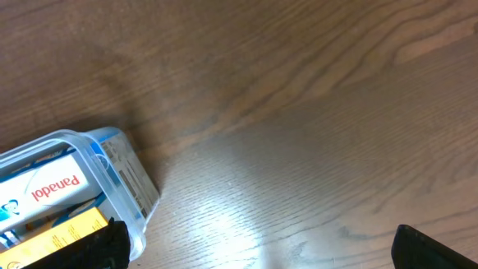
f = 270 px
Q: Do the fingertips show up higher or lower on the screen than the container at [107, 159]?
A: lower
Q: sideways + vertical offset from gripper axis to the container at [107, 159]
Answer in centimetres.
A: left: 14.7 centimetres and down: 4.4 centimetres
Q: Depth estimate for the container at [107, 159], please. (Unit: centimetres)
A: 25.3 centimetres
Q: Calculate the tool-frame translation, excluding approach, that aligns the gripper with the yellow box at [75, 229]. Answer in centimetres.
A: left: 17.4 centimetres and down: 10.2 centimetres
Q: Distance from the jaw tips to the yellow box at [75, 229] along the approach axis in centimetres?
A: 12.0 centimetres
